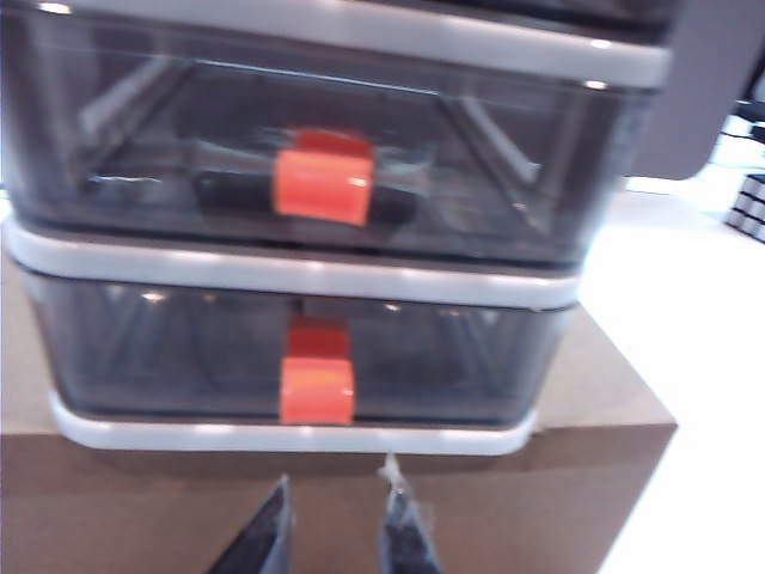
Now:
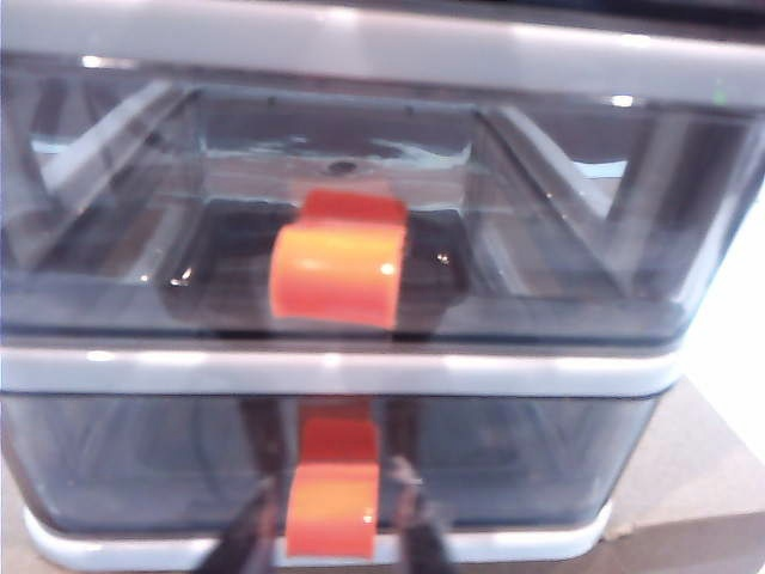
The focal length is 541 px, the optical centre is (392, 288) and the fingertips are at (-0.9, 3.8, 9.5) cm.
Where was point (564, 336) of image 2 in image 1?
[490, 257]
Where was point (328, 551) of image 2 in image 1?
[315, 417]
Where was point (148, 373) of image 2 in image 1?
[171, 266]
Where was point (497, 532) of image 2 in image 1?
[443, 429]
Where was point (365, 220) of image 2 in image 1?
[343, 152]
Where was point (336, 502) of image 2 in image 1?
[320, 379]
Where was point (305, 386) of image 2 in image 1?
[295, 286]
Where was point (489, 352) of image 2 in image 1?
[433, 266]
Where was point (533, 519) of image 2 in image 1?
[472, 420]
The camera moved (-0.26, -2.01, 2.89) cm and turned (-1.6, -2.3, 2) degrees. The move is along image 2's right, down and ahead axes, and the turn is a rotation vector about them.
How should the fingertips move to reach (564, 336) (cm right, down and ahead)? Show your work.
Match in image 1: (490, 257)
Lens distortion: small
Without the rotation = (490, 257) rotated by (1.6, 2.3, -2) degrees = (511, 238)
Shift in y = 238 - 336 = -98 px
Pixels from centre = 238 - 288 = -50 px
Depth = (focal length * move down - pixels from centre * move ahead) / shift = (541 * (-2.01) - (-50) * 2.89) / (-98) = (-1087.41 - (-144.5)) / (-98) = -942.91 / (-98) = 9.6 cm
Right of the camera = (x - centre x) * depth / focal length = (564 - 392) * 9.6 / 541 = 3.1 cm
Down from the camera = (y - centre y) * depth / focal length = (336 - 288) * 9.6 / 541 = 0.9 cm
From the fingertips = (right, down, depth) - fingertips = (3.1, 0.9, 9.6) - (-0.9, 3.8, 9.5) = (4.0, -2.9, 0.1) cm
Between the fingers? no
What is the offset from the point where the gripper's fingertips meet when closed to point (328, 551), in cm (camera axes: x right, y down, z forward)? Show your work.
Match in image 1: (315, 417)
Lens distortion: small
Without the rotation = (315, 417) rotated by (1.6, 2.3, -2) degrees = (342, 403)
Shift in y = 403 - 551 = -148 px
Pixels from centre = 403 - 288 = 115 px
Depth = (focal length * move down - pixels from centre * move ahead) / shift = (541 * (-2.01) - 115 * 2.89) / (-148) = (-1087.41 - 332.35) / (-148) = -1419.76 / (-148) = 9.6 cm
Right of the camera = (x - centre x) * depth / focal length = (328 - 392) * 9.6 / 541 = -1.1 cm
Down from the camera = (y - centre y) * depth / focal length = (551 - 288) * 9.6 / 541 = 4.7 cm
From the fingertips = (right, down, depth) - fingertips = (-1.1, 4.7, 9.6) - (-0.9, 3.8, 9.5) = (-0.2, 0.9, 0.1) cm
Between the fingers? yes
